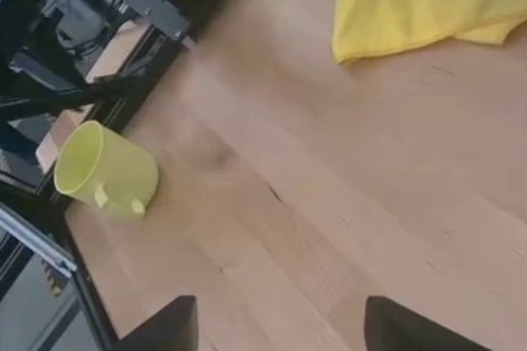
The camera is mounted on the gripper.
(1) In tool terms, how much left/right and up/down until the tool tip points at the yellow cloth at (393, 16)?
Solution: 11.3 cm right / 9.7 cm up.
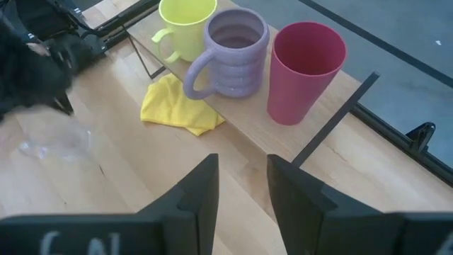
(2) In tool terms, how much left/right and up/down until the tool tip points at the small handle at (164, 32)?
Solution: 10.3 cm left / 6.8 cm up.
